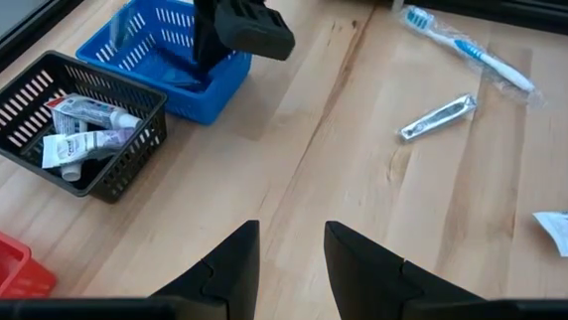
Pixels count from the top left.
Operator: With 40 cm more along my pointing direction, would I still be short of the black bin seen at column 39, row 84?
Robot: No
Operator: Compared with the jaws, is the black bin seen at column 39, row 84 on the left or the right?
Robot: Left
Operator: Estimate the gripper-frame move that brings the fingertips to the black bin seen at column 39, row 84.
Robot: Left by 23.8 cm; up by 3.8 cm; forward by 23.7 cm
